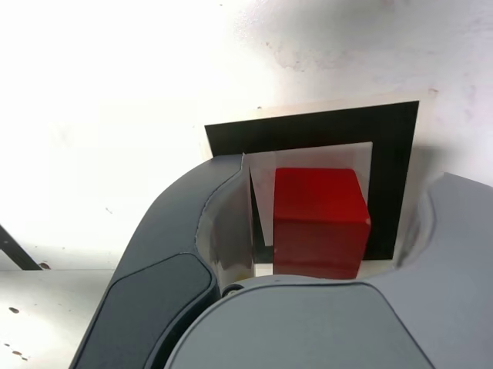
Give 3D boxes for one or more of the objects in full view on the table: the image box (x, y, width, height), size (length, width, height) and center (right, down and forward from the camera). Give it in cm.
- red cube: [273, 168, 98, 111]; [3.9, 3.2, 4.3]; [3.4, 1.6, 14.7] cm

